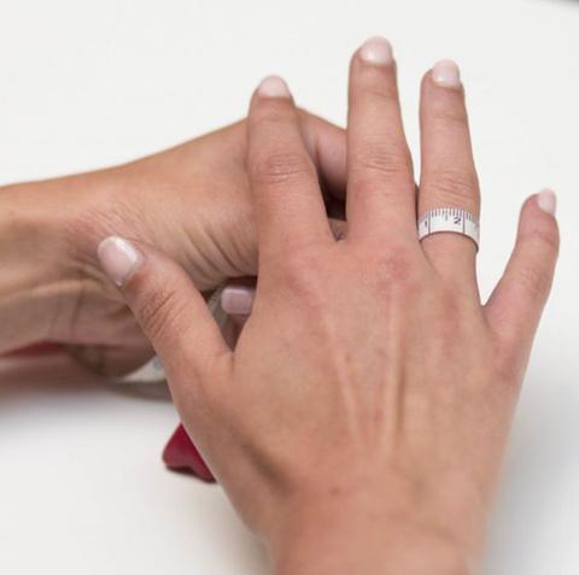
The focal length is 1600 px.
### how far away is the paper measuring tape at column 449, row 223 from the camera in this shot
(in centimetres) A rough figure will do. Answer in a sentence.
From where the picture was taken, the paper measuring tape at column 449, row 223 is about 50 cm away.

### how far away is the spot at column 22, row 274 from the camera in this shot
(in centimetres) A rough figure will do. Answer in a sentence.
From where the picture was taken, the spot at column 22, row 274 is about 57 cm away.

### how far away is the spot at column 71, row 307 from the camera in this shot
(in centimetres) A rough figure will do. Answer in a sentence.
From where the picture was taken, the spot at column 71, row 307 is about 58 cm away.

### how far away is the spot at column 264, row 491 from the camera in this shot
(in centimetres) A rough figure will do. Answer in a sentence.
From where the picture was taken, the spot at column 264, row 491 is about 46 cm away.

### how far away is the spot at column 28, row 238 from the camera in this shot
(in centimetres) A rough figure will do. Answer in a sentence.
From where the picture was taken, the spot at column 28, row 238 is about 56 cm away.

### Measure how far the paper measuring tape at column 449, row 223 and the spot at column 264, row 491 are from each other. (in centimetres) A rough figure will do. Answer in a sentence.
The estimated distance from the spot at column 264, row 491 to the paper measuring tape at column 449, row 223 is 10 cm.

